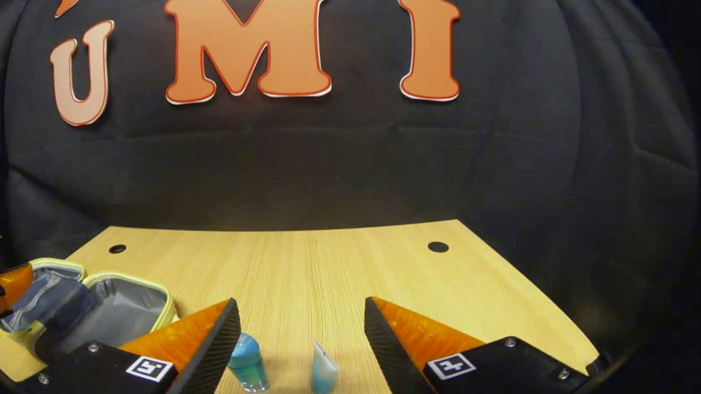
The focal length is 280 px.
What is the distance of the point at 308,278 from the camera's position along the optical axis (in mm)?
516

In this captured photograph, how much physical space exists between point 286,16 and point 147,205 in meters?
0.609

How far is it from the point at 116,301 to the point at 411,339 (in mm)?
498

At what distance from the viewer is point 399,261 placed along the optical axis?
1.932 ft

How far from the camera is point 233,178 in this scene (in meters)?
0.579

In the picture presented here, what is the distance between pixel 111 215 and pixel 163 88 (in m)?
0.441

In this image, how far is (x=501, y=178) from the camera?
27.43 inches

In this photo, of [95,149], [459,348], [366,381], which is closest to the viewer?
[459,348]

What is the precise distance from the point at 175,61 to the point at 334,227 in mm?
577

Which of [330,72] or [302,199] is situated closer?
[330,72]

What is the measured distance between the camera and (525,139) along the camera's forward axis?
0.653 m

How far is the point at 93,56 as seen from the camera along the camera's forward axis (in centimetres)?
35.4

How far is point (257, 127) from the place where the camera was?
530 mm

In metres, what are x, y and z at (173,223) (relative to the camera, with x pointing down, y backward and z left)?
(0.077, -0.607, 0.453)

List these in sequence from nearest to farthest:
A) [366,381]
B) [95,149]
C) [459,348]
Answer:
[459,348] → [366,381] → [95,149]

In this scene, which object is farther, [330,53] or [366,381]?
[330,53]

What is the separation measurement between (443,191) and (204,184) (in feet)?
1.912

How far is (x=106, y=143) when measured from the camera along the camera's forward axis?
1.526 feet

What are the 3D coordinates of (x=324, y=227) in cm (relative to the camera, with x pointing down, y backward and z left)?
(8.5, -68.1, 6.4)

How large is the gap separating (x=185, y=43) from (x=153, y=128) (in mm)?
230

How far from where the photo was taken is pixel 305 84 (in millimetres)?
501

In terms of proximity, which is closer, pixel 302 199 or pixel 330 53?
pixel 330 53

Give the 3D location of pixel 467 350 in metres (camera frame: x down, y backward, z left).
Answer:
(0.060, -0.078, -0.045)
